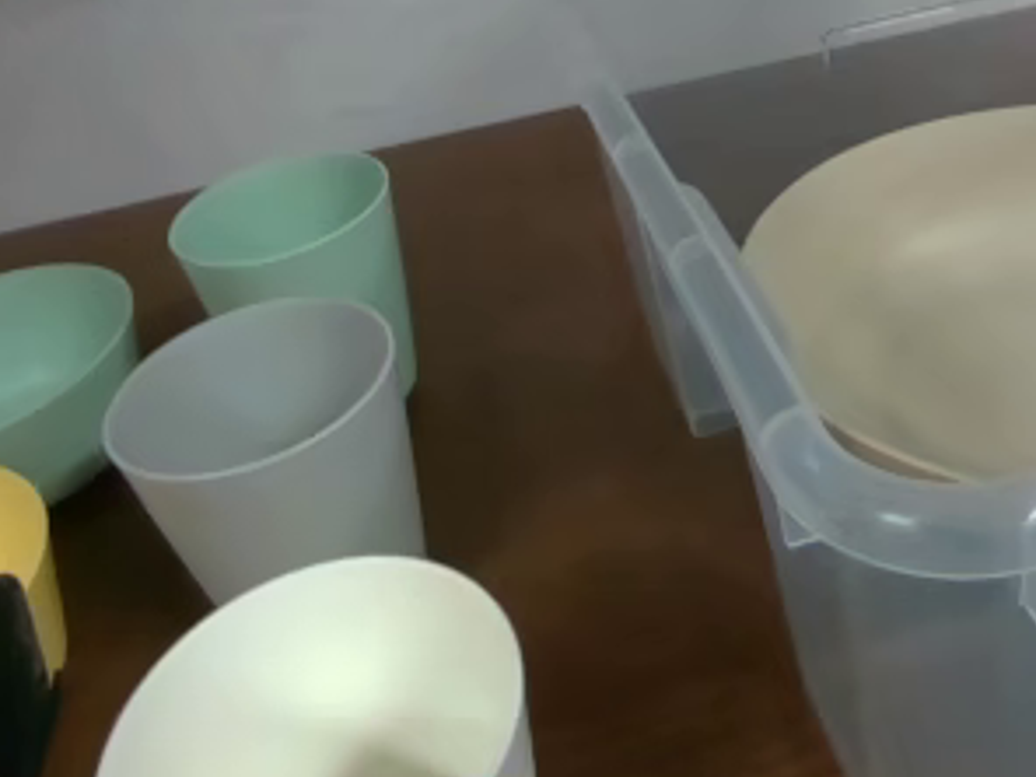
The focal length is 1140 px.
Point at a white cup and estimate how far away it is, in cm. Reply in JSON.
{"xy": [257, 421], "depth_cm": 33.2}
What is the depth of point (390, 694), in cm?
24.8
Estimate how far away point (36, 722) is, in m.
0.095
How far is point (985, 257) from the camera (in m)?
0.396
